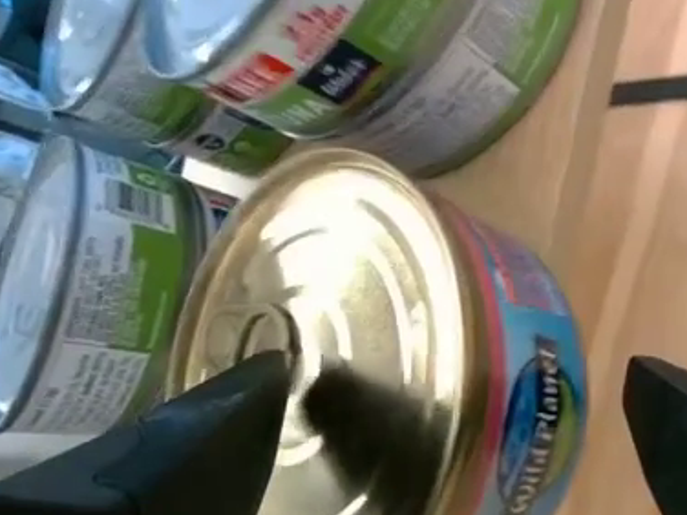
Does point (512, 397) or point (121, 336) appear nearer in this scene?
point (512, 397)

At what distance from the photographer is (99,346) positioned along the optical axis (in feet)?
0.480

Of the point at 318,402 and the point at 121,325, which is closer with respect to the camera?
the point at 318,402

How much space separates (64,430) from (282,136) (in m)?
0.110

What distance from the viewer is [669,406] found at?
8.6 centimetres

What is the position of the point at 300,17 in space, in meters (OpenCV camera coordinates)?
(-0.007, -0.041, 0.103)

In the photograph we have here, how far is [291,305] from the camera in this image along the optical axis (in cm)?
11.4

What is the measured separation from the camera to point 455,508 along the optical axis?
0.085 metres

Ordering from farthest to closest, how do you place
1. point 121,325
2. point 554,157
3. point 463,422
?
1. point 121,325
2. point 554,157
3. point 463,422

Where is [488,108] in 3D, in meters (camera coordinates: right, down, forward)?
(0.032, -0.033, 0.129)

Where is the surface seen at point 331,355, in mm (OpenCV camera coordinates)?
(-2, 17, 104)

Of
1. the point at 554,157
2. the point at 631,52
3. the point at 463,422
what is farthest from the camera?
the point at 631,52

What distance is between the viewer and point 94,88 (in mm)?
178

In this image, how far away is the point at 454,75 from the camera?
119 millimetres

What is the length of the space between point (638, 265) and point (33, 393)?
0.750ft

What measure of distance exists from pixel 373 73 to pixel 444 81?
0.016 meters

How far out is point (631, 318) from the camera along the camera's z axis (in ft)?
0.802

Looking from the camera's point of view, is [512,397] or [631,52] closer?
[512,397]

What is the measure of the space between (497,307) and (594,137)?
2.34 inches

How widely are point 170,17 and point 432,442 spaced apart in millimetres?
107

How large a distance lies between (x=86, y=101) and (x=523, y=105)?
0.126 metres

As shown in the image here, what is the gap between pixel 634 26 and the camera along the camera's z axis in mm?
278

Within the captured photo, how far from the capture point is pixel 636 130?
0.264 m
